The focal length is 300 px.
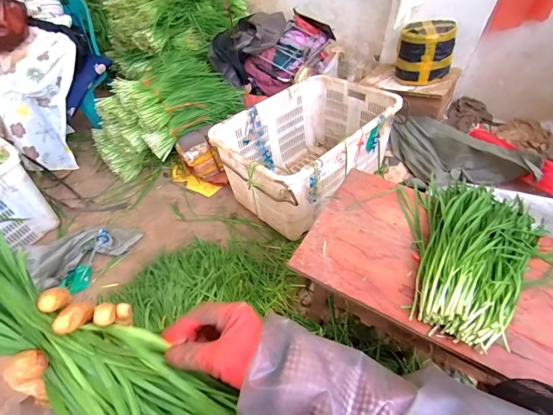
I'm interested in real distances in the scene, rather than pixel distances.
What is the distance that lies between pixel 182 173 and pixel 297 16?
120.7cm

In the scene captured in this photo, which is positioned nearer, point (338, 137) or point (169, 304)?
point (169, 304)

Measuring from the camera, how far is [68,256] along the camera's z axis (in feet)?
3.696

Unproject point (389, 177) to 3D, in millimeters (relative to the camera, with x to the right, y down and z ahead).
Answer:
(520, -137, 1381)

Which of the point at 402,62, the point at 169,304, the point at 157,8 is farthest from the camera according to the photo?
the point at 157,8

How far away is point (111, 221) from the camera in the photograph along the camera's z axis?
132.1cm

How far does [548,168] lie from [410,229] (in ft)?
2.911

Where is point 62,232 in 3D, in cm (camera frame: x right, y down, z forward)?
(-92.1, 10.6, 129.6)

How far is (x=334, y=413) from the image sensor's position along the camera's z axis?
255 mm

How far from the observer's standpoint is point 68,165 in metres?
1.544

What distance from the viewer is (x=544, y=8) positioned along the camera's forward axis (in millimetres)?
1404

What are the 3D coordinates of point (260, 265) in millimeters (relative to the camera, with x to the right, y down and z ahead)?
(-60, 219, 1129)

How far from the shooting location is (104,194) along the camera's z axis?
4.782 feet

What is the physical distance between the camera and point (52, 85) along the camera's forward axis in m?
1.399

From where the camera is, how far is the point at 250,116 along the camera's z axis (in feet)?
4.210

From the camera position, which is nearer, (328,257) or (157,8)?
(328,257)

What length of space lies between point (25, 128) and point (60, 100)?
21.6 centimetres

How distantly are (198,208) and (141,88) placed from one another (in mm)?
559

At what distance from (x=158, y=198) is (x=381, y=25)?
62.81 inches

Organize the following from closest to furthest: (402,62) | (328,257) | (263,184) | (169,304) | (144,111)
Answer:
(328,257), (169,304), (263,184), (144,111), (402,62)

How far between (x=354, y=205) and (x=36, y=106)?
148.6 centimetres

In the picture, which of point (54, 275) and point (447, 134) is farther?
point (447, 134)

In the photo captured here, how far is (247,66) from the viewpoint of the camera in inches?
66.53
